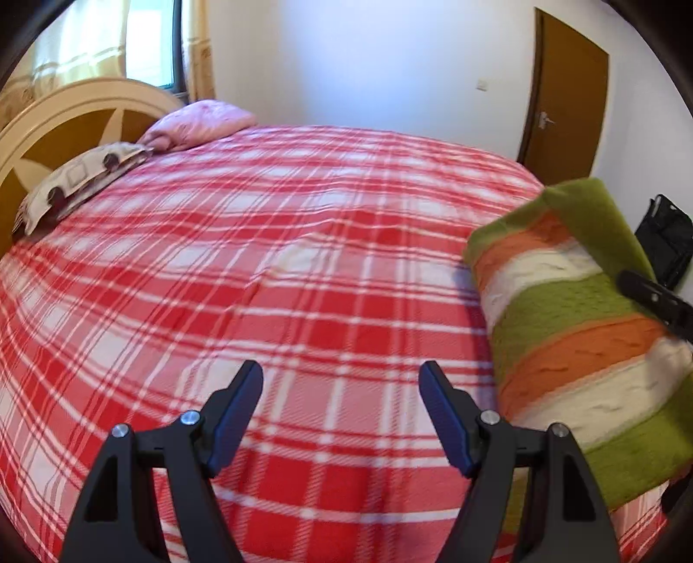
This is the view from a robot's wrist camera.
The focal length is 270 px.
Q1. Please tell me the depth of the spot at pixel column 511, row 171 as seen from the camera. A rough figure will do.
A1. 28 inches

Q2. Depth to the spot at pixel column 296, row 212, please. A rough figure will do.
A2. 16 inches

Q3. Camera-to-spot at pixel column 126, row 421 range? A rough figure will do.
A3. 6 inches

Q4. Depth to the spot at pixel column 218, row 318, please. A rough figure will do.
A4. 10 inches

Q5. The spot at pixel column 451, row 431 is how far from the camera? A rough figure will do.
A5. 3 inches

